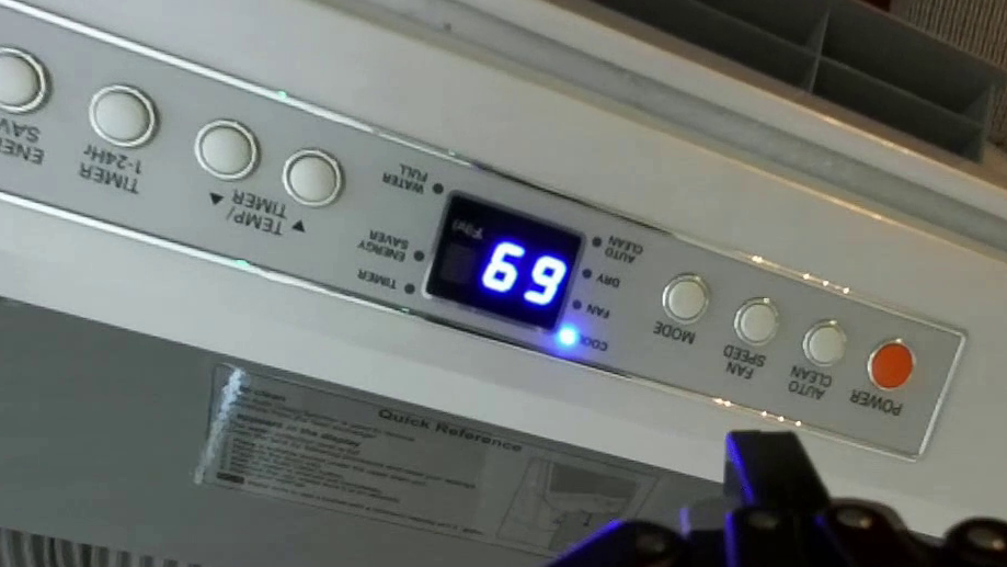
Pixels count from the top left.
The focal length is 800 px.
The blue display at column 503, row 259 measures 4.0 centimeters across.
